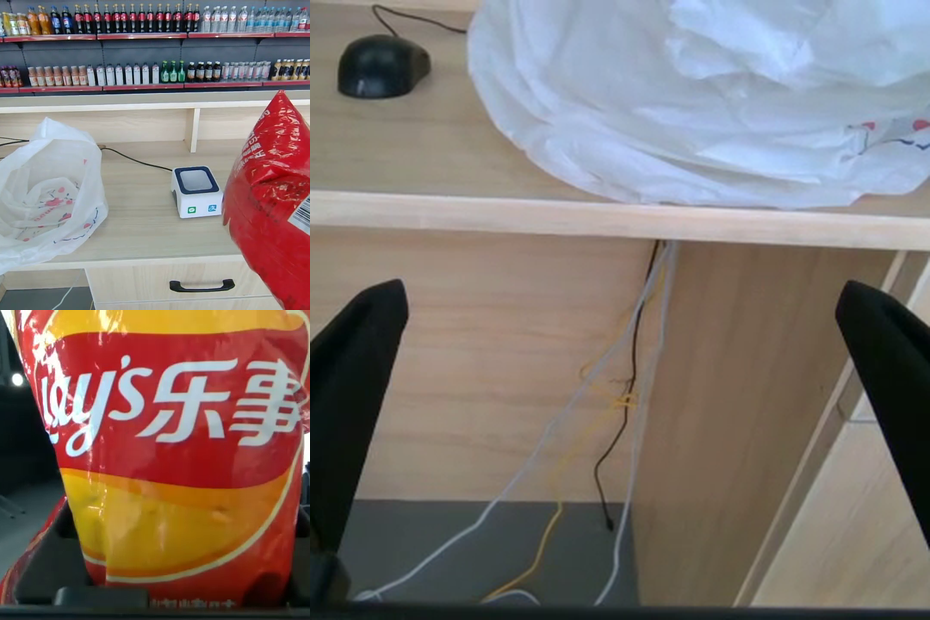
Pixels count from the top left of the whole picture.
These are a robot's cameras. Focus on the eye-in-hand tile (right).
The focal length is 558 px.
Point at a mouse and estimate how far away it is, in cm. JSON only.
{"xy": [384, 64], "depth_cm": 37.8}
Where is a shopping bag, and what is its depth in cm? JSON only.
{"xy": [741, 87], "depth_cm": 21.9}
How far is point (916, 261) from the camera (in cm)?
30.0
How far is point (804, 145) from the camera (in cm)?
24.9
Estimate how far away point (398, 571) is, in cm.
98.9
